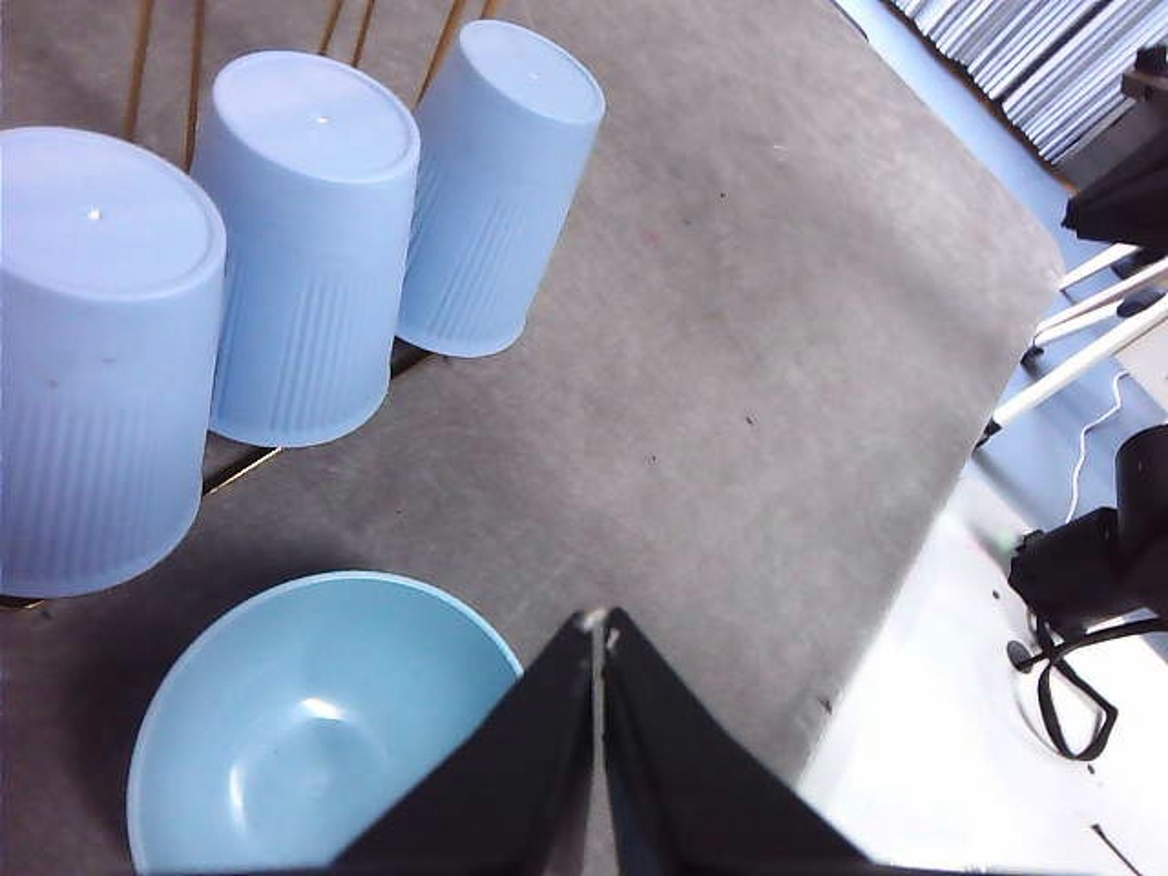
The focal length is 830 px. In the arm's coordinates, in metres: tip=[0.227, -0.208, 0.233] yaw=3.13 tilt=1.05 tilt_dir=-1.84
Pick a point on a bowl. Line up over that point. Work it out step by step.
Bowl: pixel (318, 701)
Where the gripper would land: (340, 874)
Gap right in the image ≈ -0.020 m
Gap up in the image ≈ 0.051 m
Image right, in the arm's axes = (cos(yaw), sin(yaw)) = (cos(3.13), sin(3.13)) = (-1.000, 0.012)
Image up, in the arm's axes = (-sin(yaw), cos(yaw)) = (-0.012, -1.000)
Move = gap right * image right + gap up * image up = -0.020 * (-1.000, 0.012) + 0.051 * (-0.012, -1.000) = (0.019, -0.051) m
Goal = tip + move = (0.227, -0.208) + (0.019, -0.051) = (0.246, -0.259) m
Distance to move = sqrt(0.019^2 + (-0.051)^2) = 0.054 m
Lined up to begin with (within 0.02 m)? 0.054 >= 0.02, so no
